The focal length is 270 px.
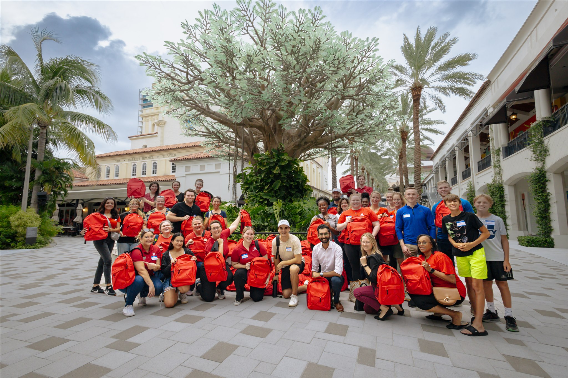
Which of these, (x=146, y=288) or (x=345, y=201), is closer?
(x=146, y=288)

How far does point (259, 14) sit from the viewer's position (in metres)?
8.87

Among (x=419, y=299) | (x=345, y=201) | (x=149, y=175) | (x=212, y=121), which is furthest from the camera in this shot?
(x=149, y=175)

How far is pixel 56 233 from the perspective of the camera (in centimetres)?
1652

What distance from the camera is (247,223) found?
6832 millimetres

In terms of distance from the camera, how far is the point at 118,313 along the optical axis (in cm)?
449

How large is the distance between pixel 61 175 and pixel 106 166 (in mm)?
23707

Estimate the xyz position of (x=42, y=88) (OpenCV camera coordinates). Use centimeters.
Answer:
(-1290, -539, 1468)

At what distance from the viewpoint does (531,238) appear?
1362 cm

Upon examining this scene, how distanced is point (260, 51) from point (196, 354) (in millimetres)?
8531

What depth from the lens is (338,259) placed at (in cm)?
480

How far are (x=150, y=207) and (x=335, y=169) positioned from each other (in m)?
18.1

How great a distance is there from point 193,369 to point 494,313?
427cm

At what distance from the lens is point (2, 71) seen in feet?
49.1

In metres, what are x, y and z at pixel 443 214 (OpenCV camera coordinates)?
(2.70, 0.43, 4.66)

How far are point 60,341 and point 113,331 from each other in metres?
0.56

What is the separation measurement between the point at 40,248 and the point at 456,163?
33.7 metres

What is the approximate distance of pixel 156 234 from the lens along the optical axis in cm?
599

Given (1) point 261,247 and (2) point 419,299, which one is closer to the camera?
(2) point 419,299

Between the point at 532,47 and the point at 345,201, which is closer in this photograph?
the point at 345,201

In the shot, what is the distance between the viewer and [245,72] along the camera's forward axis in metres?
9.10

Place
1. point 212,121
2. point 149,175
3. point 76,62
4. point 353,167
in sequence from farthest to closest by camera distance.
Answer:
1. point 149,175
2. point 353,167
3. point 76,62
4. point 212,121

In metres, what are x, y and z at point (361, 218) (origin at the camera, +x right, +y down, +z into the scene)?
(1.42, 0.53, 5.05)
